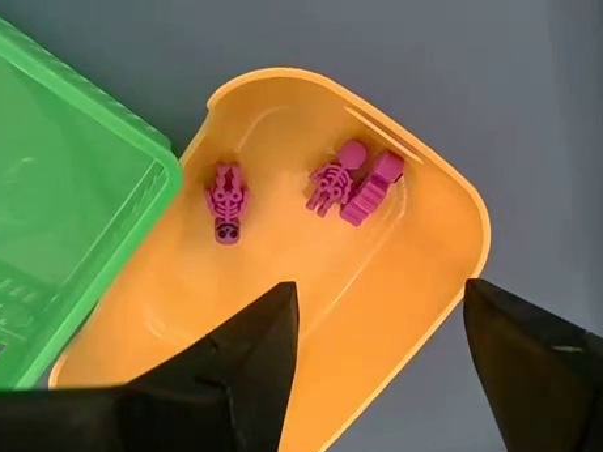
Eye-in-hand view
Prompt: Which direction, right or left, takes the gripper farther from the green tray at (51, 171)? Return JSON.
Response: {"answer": "right"}

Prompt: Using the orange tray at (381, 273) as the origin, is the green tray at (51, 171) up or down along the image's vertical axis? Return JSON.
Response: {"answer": "up"}

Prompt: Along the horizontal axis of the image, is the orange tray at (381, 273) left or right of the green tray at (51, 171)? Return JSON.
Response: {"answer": "right"}

